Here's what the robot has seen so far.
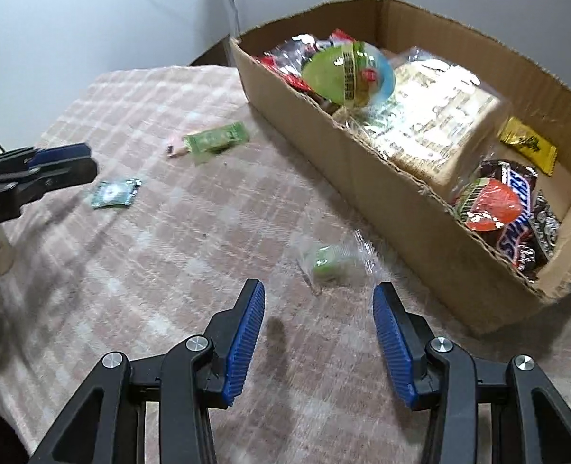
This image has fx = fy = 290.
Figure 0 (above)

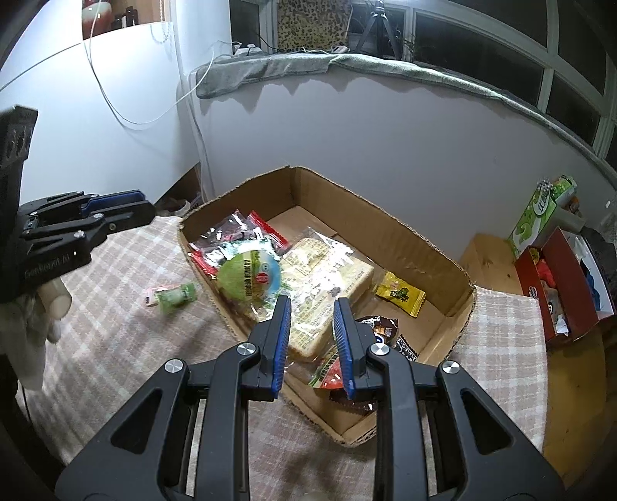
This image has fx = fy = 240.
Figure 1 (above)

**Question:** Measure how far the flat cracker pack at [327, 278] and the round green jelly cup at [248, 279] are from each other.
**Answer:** Approximately 0.066 m

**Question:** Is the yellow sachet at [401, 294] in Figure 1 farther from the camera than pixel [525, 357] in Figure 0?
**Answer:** Yep

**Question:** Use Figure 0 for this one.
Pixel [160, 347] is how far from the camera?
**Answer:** Approximately 0.141 m

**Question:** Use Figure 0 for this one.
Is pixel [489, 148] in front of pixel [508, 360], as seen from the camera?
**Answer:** Nope

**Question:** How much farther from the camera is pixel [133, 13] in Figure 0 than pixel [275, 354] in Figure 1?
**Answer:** 0.313 m

